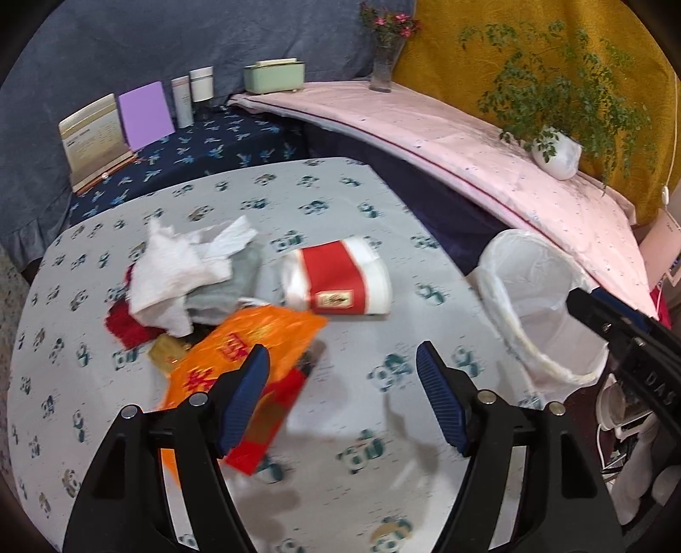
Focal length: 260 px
The estimated depth of the flower vase @ [385, 64] from the camera is eighty-two centimetres.
The estimated depth of the bin @ [541, 306] from the camera is thirty-eight centimetres.
The estimated distance from the green box @ [275, 77] to the dark blue shelf @ [213, 145] is thirty-five centimetres.
The depth of the red packet @ [273, 409] is sixteen centimetres.
Of the pair the panda-print cloth @ [341, 447] and pixel [362, 106], the one farther out is pixel [362, 106].
Pixel [510, 253] appears at a camera distance of thirty-six centimetres.
The vector from the red packet @ [273, 409] to the bin @ [541, 306] has a length of forty-seven centimetres.
